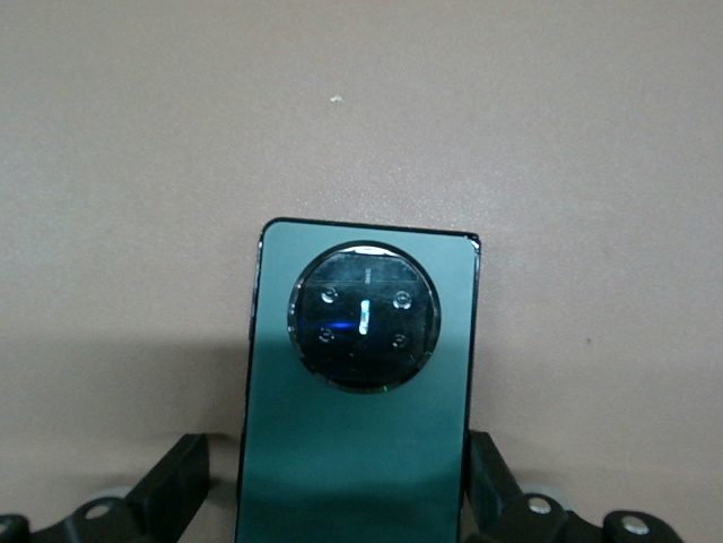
What is the depth value of the green phone at pixel 359,396?
[A] 0.28m [B] 0.58m [C] 0.07m [D] 0.14m
D
What's the z-distance of the point at 183,453 from the camera?
[A] 0.13m [B] 0.27m
A
how far away is the green phone at pixel 359,396 from the point at 350,200
[A] 0.06m [B] 0.13m
A
What's the z-distance of the point at 350,200 from the camera?
[A] 0.15m [B] 0.30m
A
Is the point at 19,377 out past 0.2m from the camera?
[A] No [B] Yes
A
dist the point at 19,377 to the point at 682,337?
[A] 0.11m [B] 0.16m [C] 0.22m
C
Looking at this photo, would you say the point at 109,230 is nearer to the camera than the point at 111,523?
[A] Yes [B] No
B
